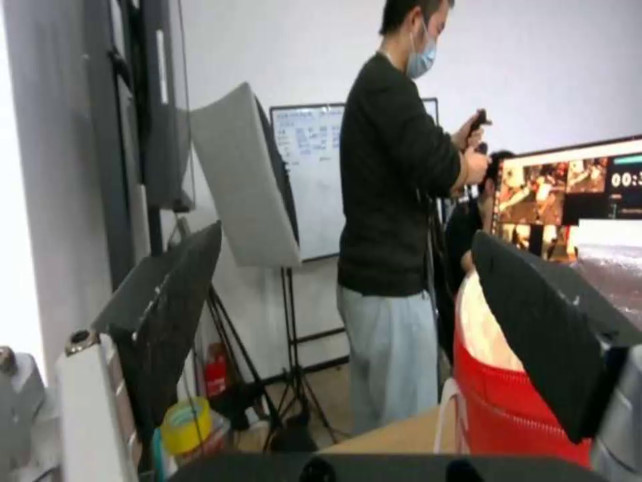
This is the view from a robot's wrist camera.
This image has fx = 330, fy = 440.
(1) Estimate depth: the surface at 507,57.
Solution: 317.0 cm
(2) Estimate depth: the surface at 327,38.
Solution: 279.7 cm
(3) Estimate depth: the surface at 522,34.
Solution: 318.9 cm
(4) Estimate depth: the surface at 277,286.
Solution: 282.9 cm
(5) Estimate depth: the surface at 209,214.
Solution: 255.8 cm
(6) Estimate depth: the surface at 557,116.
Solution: 330.4 cm
